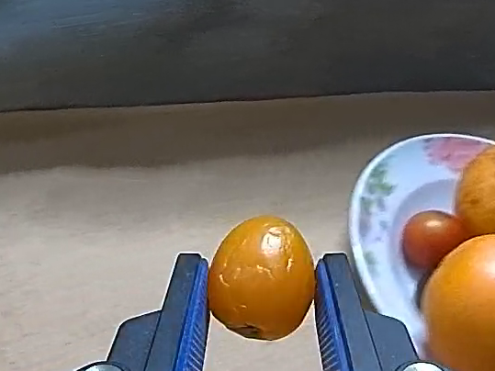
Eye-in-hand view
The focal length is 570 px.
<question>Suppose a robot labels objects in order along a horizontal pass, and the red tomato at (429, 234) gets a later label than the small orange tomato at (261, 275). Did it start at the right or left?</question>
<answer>left</answer>
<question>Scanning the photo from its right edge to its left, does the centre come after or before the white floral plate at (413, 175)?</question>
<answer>after</answer>
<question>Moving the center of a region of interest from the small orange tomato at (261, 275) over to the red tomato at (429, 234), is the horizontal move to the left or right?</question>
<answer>right</answer>
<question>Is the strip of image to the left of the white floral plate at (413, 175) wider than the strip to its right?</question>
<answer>yes</answer>
